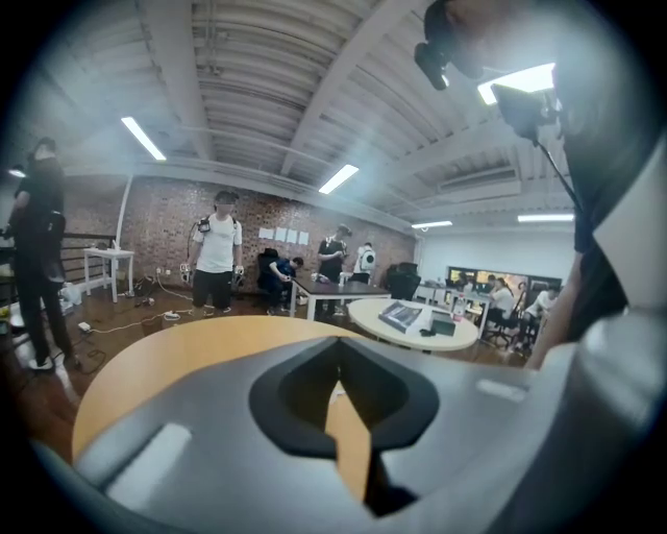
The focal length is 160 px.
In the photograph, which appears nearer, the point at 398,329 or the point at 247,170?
the point at 398,329

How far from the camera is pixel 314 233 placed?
3.682 meters

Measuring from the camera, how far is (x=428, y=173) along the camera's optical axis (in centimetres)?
232.7

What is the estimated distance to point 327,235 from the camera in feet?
12.638

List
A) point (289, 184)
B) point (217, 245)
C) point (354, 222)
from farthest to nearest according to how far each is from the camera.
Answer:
point (354, 222), point (289, 184), point (217, 245)

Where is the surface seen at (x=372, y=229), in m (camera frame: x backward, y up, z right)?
(-4.522, 0.952, 1.202)

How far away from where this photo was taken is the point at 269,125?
1.755 metres

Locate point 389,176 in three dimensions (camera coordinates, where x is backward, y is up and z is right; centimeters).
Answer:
(-252.3, 152.8, 102.5)

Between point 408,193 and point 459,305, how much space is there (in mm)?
3192

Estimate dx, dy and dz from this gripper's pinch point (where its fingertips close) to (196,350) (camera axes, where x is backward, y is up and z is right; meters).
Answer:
(-0.268, -0.239, -0.452)

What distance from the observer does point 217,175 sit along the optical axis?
8.251ft

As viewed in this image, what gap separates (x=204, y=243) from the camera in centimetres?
134.3

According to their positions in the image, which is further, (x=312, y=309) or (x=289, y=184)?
(x=289, y=184)

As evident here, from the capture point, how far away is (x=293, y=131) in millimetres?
1887

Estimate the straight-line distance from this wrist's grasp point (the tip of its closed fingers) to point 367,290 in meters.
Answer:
1.884

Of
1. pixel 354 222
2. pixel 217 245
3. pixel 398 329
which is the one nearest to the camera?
pixel 398 329

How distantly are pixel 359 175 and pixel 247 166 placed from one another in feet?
7.940

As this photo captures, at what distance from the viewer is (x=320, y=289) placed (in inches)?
64.91

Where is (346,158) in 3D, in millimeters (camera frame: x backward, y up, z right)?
(-2427, 1804, 252)

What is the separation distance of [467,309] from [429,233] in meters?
2.620

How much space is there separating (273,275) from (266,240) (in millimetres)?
976

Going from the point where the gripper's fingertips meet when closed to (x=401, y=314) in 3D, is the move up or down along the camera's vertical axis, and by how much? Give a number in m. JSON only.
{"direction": "down", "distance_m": 0.263}

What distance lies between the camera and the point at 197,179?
233.5cm

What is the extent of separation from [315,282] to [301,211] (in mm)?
2126

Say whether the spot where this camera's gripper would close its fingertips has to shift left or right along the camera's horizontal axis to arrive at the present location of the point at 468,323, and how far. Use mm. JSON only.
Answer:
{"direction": "right", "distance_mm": 968}

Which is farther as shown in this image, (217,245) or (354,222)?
(354,222)

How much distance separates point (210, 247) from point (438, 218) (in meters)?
5.428
